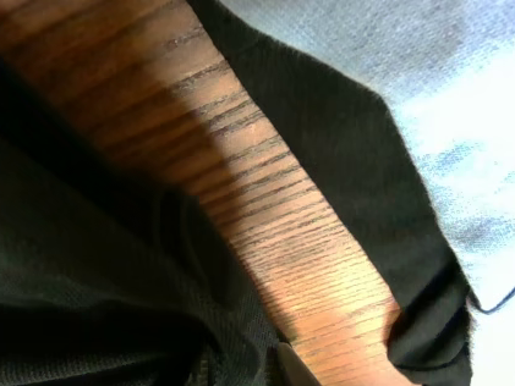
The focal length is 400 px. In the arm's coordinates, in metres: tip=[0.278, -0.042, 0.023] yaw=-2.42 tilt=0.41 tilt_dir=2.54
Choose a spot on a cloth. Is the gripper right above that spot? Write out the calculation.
Cloth: pixel (498, 77)
Going straight down, the gripper lands at: (229, 314)
Error right in the image ≈ 0.042 m
Error up in the image ≈ 0.064 m
Image right, in the arm's axes = (cos(yaw), sin(yaw)) = (cos(-2.42), sin(-2.42)) = (-0.751, -0.661)
Image up, in the arm's axes = (-sin(yaw), cos(yaw)) = (0.661, -0.751)
Move = error right × image right + error up × image up = 0.042 × (-0.751, -0.661) + 0.064 × (0.661, -0.751) = (0.011, -0.076) m
Goal = tip + move = (0.278, -0.042) + (0.011, -0.076) = (0.289, -0.118) m
Distance to move = √(0.011² + (-0.076)²) = 0.077 m
Lined up (within 0.02 m)? 0.077 ≥ 0.02, so no
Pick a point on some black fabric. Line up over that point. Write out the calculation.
Black fabric: pixel (329, 117)
Going straight down, the gripper lands at: (229, 314)
Error right in the image ≈ 0.022 m
Error up in the image ≈ 0.050 m
Image right, in the arm's axes = (cos(yaw), sin(yaw)) = (cos(-2.42), sin(-2.42)) = (-0.751, -0.661)
Image up, in the arm's axes = (-sin(yaw), cos(yaw)) = (0.661, -0.751)
Move = error right × image right + error up × image up = 0.022 × (-0.751, -0.661) + 0.050 × (0.661, -0.751) = (0.017, -0.052) m
Goal = tip + move = (0.278, -0.042) + (0.017, -0.052) = (0.295, -0.094) m
Distance to move = √(0.017² + (-0.052)²) = 0.055 m
Lined up to begin with (within 0.02 m)? 0.055 ≥ 0.02, so no
